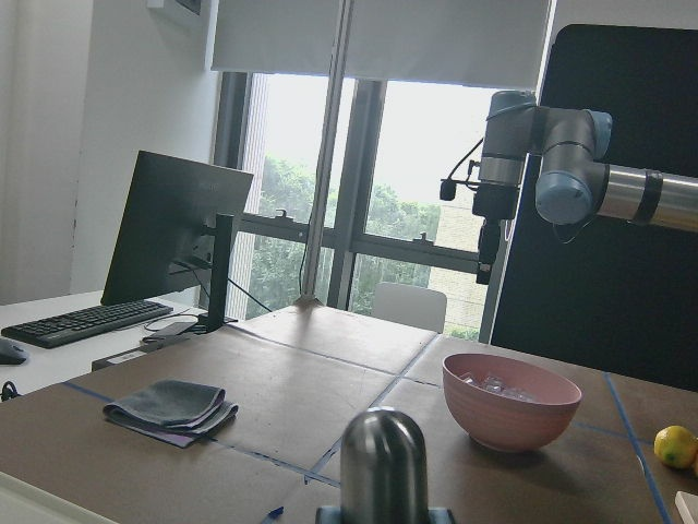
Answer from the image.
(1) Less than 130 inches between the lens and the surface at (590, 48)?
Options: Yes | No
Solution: Yes
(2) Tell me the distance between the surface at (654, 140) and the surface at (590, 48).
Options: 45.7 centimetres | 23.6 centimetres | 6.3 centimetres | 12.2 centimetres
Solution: 45.7 centimetres
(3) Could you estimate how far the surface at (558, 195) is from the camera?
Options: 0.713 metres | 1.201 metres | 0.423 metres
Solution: 0.713 metres
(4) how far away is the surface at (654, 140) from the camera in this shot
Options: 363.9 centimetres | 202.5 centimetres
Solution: 202.5 centimetres
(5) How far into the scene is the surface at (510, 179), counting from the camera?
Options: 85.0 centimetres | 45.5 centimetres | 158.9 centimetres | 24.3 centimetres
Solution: 85.0 centimetres
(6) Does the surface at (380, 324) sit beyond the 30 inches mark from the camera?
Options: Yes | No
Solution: Yes
